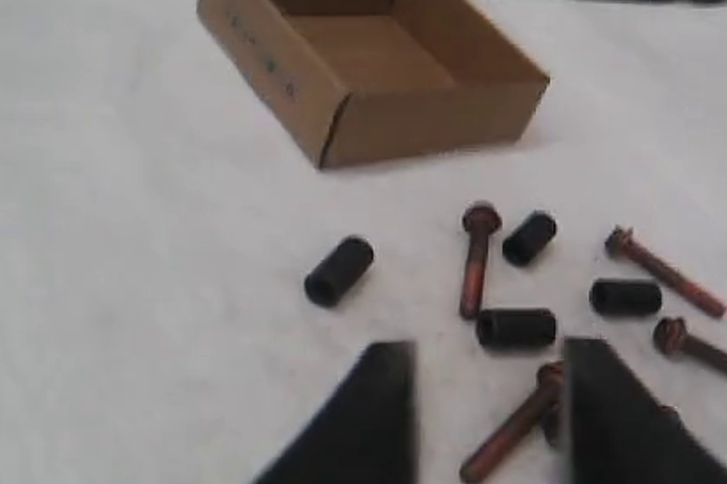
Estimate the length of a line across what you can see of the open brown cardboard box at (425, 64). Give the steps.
True span: about 18.8 cm
Endpoints: (221, 48), (547, 74)
Span in pixels = sqrt((547 - 221)^2 + (74 - 48)^2) = 327 px
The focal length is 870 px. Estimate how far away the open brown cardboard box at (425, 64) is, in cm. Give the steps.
Distance = focal length * true span / span in pixels = 870 * 18.8 / 327 = 50.0 cm
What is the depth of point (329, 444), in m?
0.09
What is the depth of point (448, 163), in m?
0.49
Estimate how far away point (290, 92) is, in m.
0.45
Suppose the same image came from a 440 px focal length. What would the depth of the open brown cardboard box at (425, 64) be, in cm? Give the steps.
Distance = focal length * true span / span in pixels = 440 * 18.8 / 327 = 25.3 cm
